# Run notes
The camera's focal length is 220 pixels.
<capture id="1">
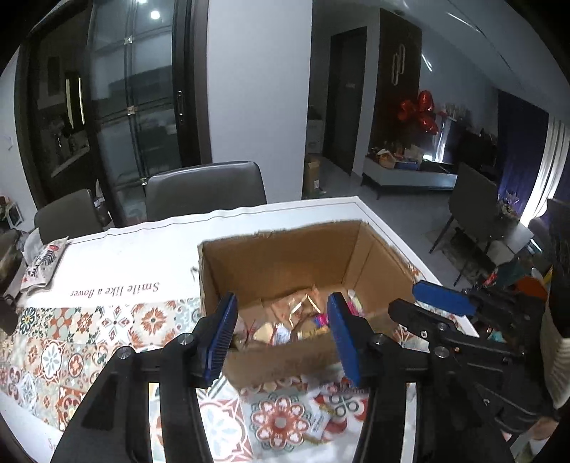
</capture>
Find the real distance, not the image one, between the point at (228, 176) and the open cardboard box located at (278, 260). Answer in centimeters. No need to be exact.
Approximately 42 centimetres.
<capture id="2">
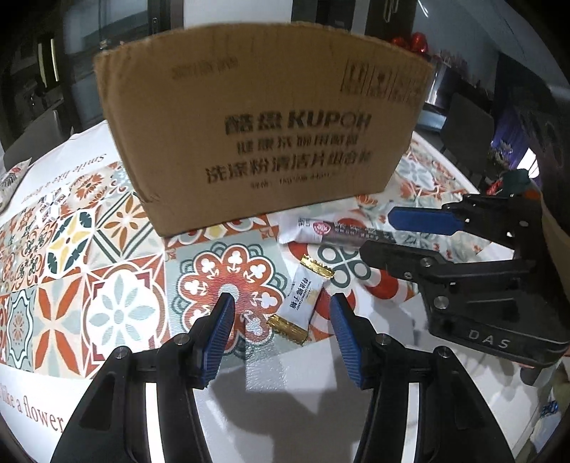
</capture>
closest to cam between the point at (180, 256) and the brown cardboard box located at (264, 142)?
The brown cardboard box located at (264, 142), by the look of it.
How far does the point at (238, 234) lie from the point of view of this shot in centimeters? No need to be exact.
Its depth is about 18 centimetres.
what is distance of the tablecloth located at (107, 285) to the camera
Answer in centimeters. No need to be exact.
14 centimetres or so.
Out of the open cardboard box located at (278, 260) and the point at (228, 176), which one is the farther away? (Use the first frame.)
The point at (228, 176).
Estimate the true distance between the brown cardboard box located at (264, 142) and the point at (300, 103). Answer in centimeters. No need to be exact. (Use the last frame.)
It's about 3 centimetres.
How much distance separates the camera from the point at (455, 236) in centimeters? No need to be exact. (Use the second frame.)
Roughly 20 centimetres from the viewpoint.
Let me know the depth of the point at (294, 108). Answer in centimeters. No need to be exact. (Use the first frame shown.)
About 116 centimetres from the camera.
